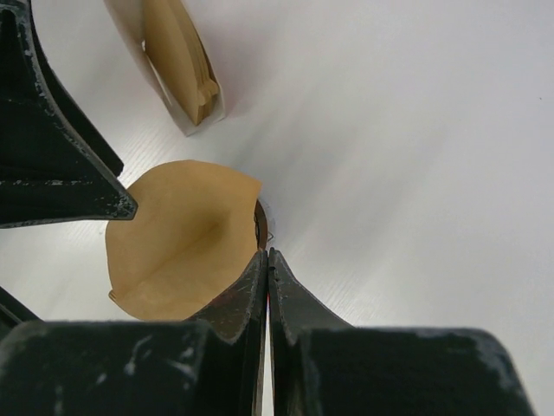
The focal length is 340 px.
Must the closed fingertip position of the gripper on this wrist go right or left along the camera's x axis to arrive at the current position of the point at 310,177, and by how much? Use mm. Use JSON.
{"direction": "right", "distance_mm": 43}

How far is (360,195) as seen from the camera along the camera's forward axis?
0.396 metres

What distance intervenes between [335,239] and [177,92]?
0.821 ft

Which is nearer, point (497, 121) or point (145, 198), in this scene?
point (145, 198)

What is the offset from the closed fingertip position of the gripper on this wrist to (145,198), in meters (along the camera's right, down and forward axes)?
(-0.080, -0.028, 0.068)

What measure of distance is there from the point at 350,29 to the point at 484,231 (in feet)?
0.938

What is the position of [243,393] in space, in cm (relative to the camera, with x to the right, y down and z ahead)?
(-0.6, 3.1, 5.8)

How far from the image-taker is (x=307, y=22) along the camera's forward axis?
0.405 metres

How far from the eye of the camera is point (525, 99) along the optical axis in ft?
1.285

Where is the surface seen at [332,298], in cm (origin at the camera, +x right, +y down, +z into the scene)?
(6.5, 10.2, 39.3)

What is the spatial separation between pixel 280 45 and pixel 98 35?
0.743ft

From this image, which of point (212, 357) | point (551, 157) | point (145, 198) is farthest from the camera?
point (551, 157)

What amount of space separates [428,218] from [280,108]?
0.708 feet

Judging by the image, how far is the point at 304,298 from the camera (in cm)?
9.1

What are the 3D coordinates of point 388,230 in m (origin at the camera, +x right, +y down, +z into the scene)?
(0.129, 0.023, 0.393)

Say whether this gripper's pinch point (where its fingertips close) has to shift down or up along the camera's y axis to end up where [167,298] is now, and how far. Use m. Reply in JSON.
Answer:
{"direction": "down", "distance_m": 0.039}

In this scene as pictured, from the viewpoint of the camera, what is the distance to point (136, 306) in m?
0.219

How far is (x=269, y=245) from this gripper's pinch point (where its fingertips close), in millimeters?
250

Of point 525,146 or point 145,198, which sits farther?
point 525,146

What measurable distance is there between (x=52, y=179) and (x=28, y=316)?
0.335m

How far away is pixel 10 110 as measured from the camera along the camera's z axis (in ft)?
0.472

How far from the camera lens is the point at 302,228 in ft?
1.303

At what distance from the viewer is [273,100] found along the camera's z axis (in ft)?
1.324

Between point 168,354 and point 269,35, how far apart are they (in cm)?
43.7

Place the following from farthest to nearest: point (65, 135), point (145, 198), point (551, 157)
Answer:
point (551, 157), point (145, 198), point (65, 135)

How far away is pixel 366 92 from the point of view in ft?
1.312
